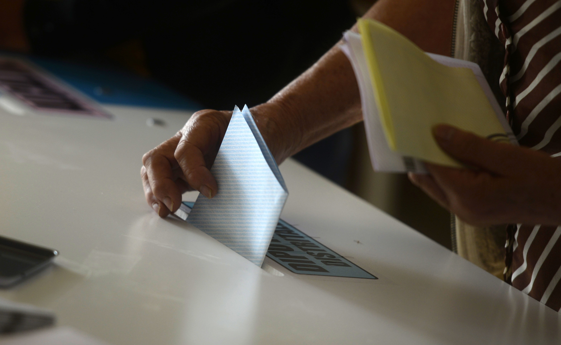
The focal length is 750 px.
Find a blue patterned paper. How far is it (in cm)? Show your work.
Position in the image: (243, 192)
Edges: (240, 254), (246, 105)
Size in the image = sqrt((246 - 240)^2 + (254 - 105)^2) = 149 px
Real size ≈ 12.5 cm
Distance = focal length * real size / size in the image = 750 * 12.5 / 149 = 62.9 cm
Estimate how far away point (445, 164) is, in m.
0.54
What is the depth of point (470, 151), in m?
0.54
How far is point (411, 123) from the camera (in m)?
0.53
